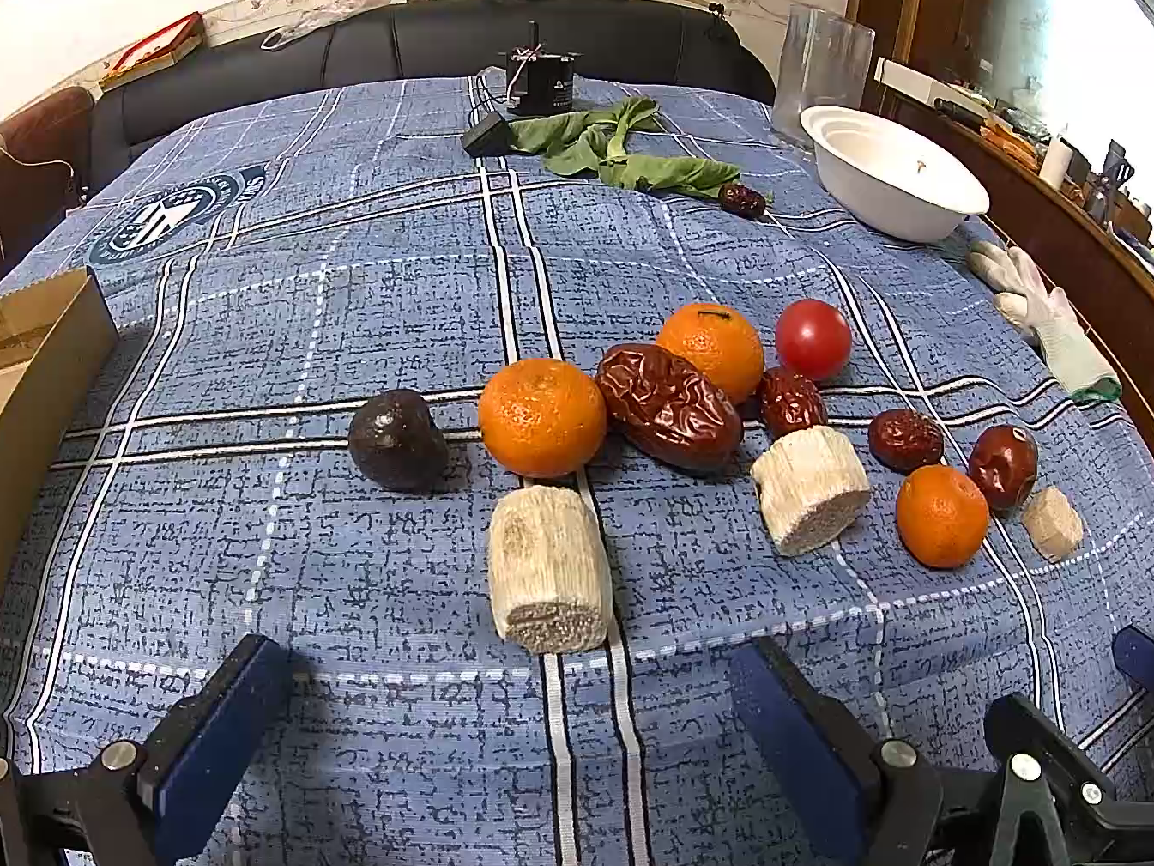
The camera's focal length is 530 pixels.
Operator: Want the dark round fruit at (395, 440) farther from the image centre? Push it from which side, right or left?
[A] left
[B] right
Robot: B
Operator: After a pan to centre the dark round fruit at (395, 440) that stops halfway, on which side of centre does the dark round fruit at (395, 440) remain, left or right?
[A] right
[B] left
Robot: B
